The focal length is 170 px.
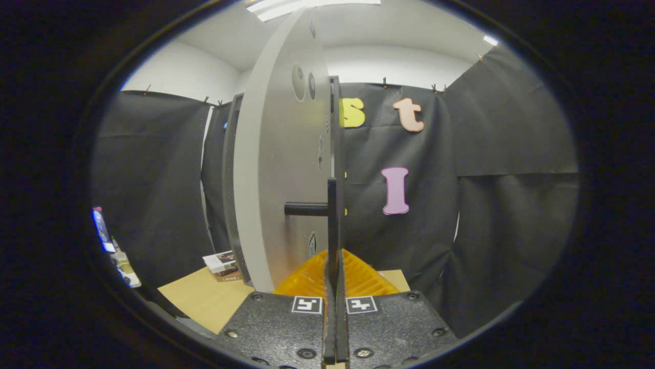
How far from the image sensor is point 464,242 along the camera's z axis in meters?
0.669

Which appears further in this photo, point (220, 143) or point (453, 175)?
point (220, 143)

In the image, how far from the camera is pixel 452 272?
69.0 cm

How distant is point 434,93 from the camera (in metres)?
0.752

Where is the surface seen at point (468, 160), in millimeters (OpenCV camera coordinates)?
(751, -163, 657)

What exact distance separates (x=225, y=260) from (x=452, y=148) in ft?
4.846

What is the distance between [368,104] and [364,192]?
0.598m

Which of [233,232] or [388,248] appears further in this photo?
[388,248]

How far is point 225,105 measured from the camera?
984mm

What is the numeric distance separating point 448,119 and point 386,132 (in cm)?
44.5

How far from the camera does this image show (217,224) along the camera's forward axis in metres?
0.976

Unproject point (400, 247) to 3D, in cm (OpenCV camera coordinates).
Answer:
(40.0, 41.2, 84.7)

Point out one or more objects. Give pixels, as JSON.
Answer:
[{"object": "pale grey flat cabinet door", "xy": [279, 169]}]

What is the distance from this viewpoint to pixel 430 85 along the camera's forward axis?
79.3 centimetres

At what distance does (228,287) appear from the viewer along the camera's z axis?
1.762ft

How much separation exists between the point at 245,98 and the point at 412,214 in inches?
36.83

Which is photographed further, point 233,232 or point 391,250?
point 391,250

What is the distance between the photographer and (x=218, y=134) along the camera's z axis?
0.982 meters
